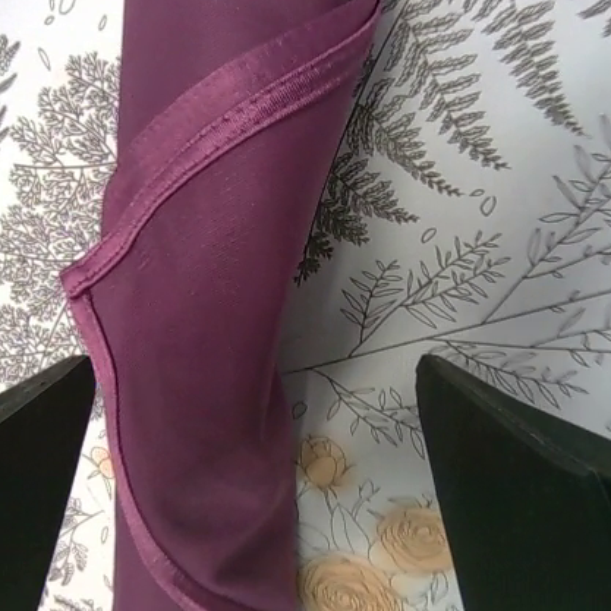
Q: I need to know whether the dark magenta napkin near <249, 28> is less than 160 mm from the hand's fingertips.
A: yes
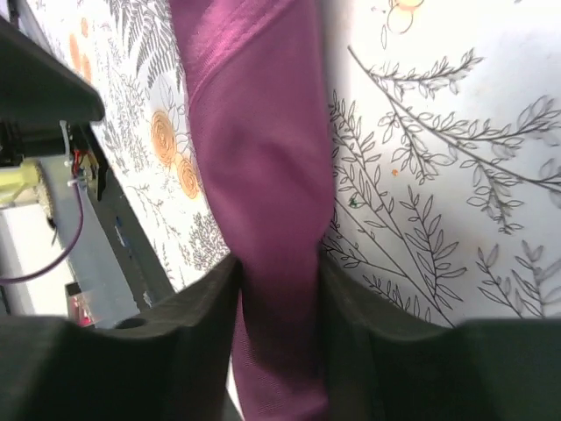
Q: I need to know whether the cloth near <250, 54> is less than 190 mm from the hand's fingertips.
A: yes
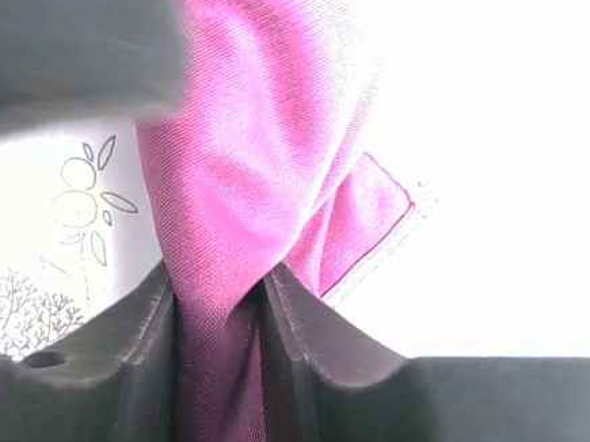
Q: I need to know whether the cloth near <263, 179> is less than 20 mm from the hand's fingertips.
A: no
